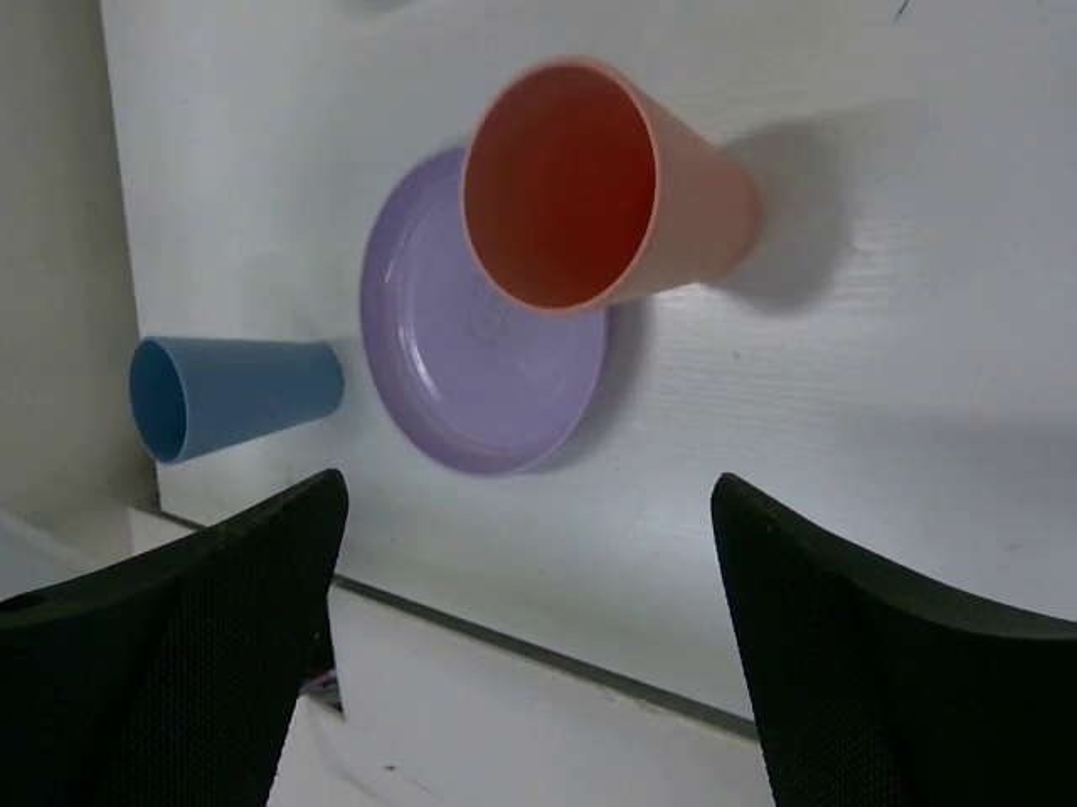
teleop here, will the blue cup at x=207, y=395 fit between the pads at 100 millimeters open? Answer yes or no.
Yes.
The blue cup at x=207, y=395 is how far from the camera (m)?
0.420
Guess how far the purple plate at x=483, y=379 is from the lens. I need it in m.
0.428
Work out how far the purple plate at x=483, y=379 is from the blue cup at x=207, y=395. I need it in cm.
17.7
